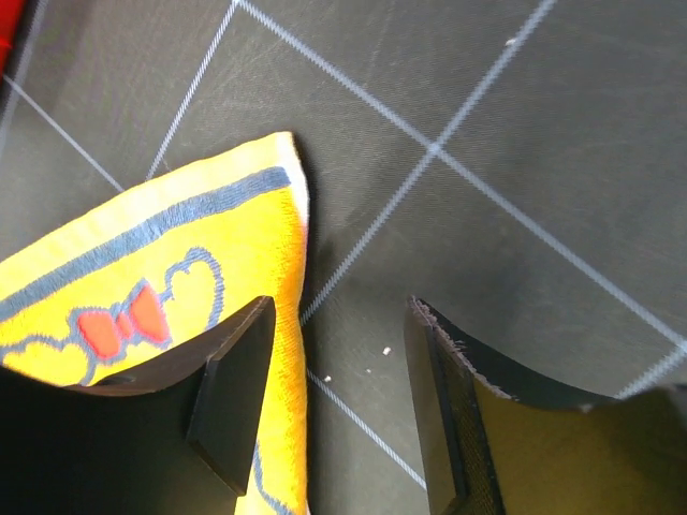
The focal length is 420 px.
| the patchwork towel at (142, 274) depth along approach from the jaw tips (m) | 0.038 |
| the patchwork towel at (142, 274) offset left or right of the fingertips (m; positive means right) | -0.093 |
